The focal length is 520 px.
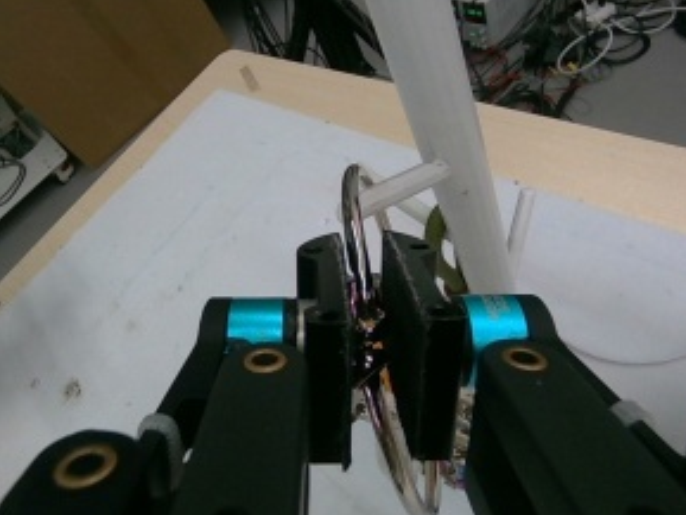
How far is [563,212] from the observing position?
0.358m

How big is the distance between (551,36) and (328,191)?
46.78 inches

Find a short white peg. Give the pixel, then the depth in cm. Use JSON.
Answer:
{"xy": [407, 183], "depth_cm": 14.9}

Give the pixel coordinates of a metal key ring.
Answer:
[354, 229]

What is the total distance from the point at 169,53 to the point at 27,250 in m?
0.871

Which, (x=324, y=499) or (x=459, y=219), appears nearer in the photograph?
(x=459, y=219)

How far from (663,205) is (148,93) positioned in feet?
6.122

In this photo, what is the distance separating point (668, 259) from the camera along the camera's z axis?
1.039 feet

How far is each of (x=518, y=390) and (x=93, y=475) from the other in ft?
0.161

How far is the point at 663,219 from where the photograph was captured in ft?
1.152

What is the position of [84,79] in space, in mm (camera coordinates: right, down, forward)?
(-883, -608, 1696)

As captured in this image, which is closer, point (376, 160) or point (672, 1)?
point (376, 160)

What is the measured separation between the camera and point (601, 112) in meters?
1.208

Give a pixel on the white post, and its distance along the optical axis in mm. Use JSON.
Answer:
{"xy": [433, 105], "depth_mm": 147}

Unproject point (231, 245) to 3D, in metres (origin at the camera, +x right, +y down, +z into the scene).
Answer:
(-0.100, -0.011, 0.457)

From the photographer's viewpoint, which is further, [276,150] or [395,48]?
[276,150]

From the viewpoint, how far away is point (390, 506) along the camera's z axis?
29.5cm

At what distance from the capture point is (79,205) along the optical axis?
0.617 meters

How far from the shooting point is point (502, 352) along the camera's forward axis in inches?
2.84

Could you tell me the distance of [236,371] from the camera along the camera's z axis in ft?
0.218
